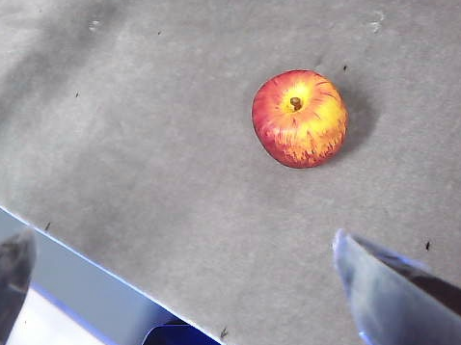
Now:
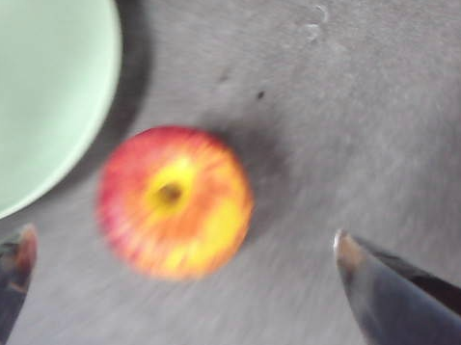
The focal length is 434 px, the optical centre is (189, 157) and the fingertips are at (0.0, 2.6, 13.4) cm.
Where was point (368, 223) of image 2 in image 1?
[429, 127]
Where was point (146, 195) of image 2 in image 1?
[281, 104]
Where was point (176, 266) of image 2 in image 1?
[304, 135]
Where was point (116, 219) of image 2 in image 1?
[265, 118]
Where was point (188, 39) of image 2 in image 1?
[292, 45]
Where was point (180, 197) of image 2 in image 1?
[301, 104]
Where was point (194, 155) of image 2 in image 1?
[307, 80]
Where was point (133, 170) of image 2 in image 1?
[272, 93]
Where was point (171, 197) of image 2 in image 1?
[296, 105]
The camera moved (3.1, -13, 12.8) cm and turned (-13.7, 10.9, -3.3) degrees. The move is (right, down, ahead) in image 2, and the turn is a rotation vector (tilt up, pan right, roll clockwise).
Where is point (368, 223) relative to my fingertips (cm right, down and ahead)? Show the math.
Match in image 1: (429, 127)
Lens distortion: small
Without the rotation = (429, 127) rotated by (13.7, -10.9, 3.3) degrees = (342, 37)
Disparity in y = 37 − 223 = -186 px
Pixels from centre = 37 − 157 = -120 px
Depth = (focal length × move down − pixels from centre × move ahead) / disparity = (434 × (-13) − (-120) × 12.8) / (-186) = (-5642 − (-1536)) / (-186) = -4106 / (-186) = 22.1 cm
Right of the camera = (x − centre x) × depth / focal length = (368 − 189) × 22.1 / 434 = 9.1 cm
Down from the camera = (y − centre y) × depth / focal length = (223 − 157) × 22.1 / 434 = 3.4 cm
Offset = (right, down, depth) − fingertips = (9.1, 3.4, 22.1) − (0.0, 2.6, 13.4) = (9.1, 0.8, 8.7) cm
If I closed now, would that point be between the fingertips? no
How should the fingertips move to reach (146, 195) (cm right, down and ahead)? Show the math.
Match in image 1: (281, 104)
Lens distortion: small
Without the rotation = (281, 104) rotated by (13.7, -10.9, 3.3) degrees = (206, -1)
Disparity in y = -1 − 195 = -196 px
Pixels from centre = -1 − 157 = -158 px
Depth = (focal length × move down − pixels from centre × move ahead) / disparity = (434 × (-13) − (-158) × 12.8) / (-196) = (-5642 − (-2022.4)) / (-196) = -3619.6 / (-196) = 18.5 cm
Right of the camera = (x − centre x) × depth / focal length = (146 − 189) × 18.5 / 434 = -1.8 cm
Down from the camera = (y − centre y) × depth / focal length = (195 − 157) × 18.5 / 434 = 1.6 cm
Offset = (right, down, depth) − fingertips = (-1.8, 1.6, 18.5) − (0.0, 2.6, 13.4) = (-1.8, -1.0, 5.1) cm
If I closed now, would that point be between the fingertips? no
